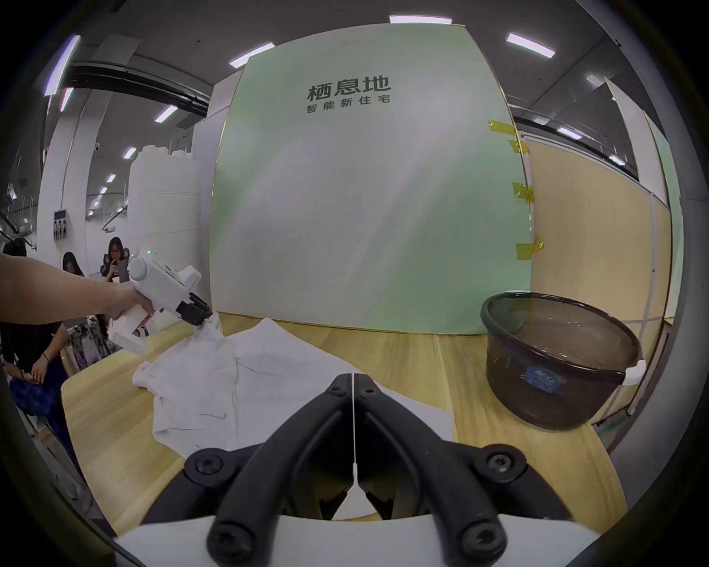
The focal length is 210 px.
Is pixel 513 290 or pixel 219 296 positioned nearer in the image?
pixel 513 290

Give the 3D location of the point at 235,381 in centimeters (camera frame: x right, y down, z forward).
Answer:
(-22.6, 18.5, 33.0)

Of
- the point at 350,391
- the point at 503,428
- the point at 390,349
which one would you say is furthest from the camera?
the point at 390,349

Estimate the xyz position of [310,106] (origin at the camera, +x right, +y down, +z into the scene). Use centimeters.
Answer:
(-15.4, -61.1, 54.5)

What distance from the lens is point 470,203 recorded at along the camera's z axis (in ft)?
1.77

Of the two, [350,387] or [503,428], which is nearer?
[350,387]

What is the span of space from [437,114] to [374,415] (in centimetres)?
80.3

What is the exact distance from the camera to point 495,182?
20.65 inches

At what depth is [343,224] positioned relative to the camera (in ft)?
1.91

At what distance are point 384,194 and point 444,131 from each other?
1.024 ft

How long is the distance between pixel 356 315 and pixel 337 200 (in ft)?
1.11

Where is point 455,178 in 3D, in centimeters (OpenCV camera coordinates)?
(30.5, -32.0, 53.6)

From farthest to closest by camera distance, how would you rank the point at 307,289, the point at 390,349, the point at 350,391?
the point at 307,289
the point at 390,349
the point at 350,391

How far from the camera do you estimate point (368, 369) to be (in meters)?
0.43

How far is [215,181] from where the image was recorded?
1.965 feet

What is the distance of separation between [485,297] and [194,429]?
77.0 cm

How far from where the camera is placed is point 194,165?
1.955 ft

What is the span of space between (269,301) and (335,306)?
0.21 m

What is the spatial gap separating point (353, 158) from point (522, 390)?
27.03 inches

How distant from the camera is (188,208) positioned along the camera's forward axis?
2.027 feet

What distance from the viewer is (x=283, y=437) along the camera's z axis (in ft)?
0.18

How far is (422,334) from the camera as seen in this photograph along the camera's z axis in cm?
58.0

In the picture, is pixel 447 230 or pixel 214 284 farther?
pixel 214 284
